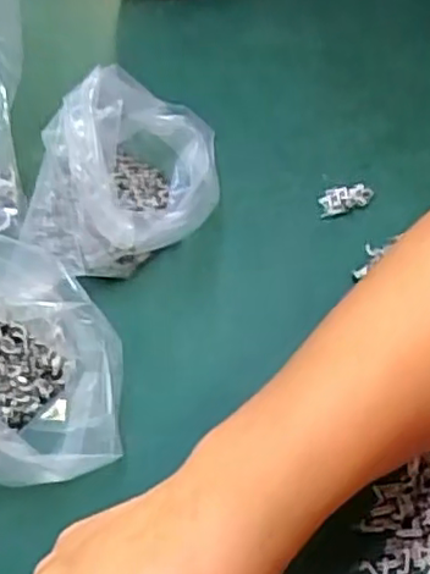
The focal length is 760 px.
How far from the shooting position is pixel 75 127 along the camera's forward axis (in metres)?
0.394

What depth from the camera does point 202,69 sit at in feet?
1.691

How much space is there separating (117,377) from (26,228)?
0.471 feet

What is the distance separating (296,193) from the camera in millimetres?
452

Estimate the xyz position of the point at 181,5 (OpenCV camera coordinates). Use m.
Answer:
(-0.023, -0.203, 0.577)

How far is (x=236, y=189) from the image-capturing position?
45.4 centimetres

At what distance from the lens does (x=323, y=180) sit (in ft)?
1.488

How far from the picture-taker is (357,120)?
49.7 centimetres

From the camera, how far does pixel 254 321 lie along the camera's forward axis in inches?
15.55

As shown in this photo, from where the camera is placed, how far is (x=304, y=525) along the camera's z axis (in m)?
0.244

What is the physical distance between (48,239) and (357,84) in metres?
0.232

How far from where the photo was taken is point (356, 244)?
414 millimetres

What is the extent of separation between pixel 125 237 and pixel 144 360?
0.201 feet

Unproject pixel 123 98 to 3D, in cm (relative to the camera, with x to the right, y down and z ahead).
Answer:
(-4.8, -10.0, 42.5)

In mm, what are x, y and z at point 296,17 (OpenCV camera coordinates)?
(58, -188, 552)
